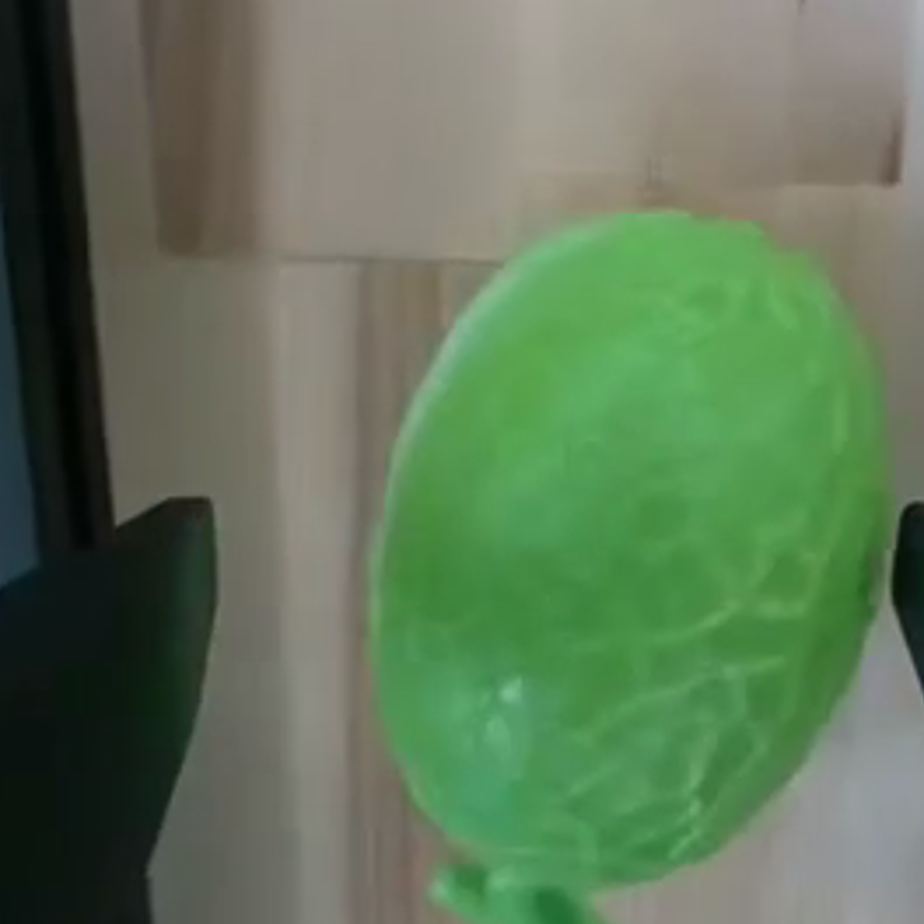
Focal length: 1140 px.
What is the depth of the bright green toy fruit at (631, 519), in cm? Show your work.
Actual span ≈ 6.5 cm
Edges: (631, 211), (631, 883)
Span in pixels = 883 - 211 = 672 px
Distance = focal length × actual span / span in pixels = 1140 × 6.5 / 672 = 11.0 cm
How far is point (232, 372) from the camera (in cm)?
14.4
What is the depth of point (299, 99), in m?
0.14
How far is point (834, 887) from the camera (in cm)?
15.3
